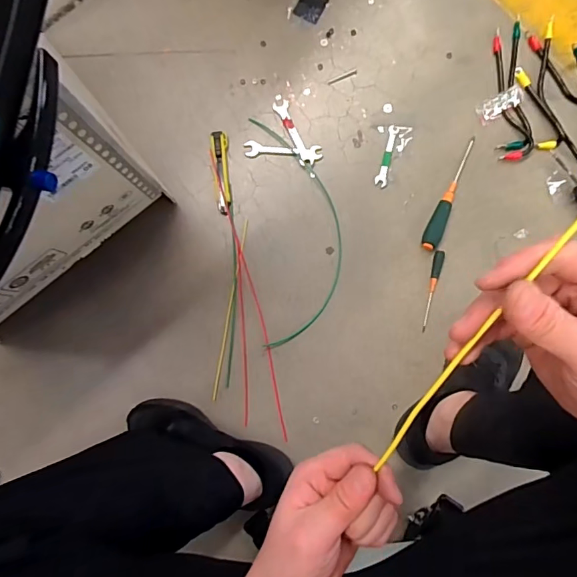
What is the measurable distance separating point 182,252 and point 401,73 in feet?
1.777

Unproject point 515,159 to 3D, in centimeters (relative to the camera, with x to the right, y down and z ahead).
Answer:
(42.0, -23.9, 82.9)

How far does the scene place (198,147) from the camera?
0.852 meters

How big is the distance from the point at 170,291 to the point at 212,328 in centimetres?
10.6

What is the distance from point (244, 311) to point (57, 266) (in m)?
0.322

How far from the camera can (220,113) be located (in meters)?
0.867

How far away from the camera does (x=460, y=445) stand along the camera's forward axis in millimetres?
649

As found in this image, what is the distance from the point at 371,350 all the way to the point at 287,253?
0.237 metres

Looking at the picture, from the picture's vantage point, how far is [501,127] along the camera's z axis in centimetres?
83.5

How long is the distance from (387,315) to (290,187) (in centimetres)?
30.1

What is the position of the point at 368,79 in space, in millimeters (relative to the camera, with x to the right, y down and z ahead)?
(154, -402, 865)

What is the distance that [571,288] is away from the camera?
26.0 cm

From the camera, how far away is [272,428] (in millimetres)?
810

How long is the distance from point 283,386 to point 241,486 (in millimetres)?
198

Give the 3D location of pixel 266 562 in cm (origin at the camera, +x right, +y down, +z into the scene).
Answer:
(-1.7, 20.4, 33.3)

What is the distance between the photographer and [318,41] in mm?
871

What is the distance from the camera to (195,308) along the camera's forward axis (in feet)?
2.767

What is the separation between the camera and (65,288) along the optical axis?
823 mm
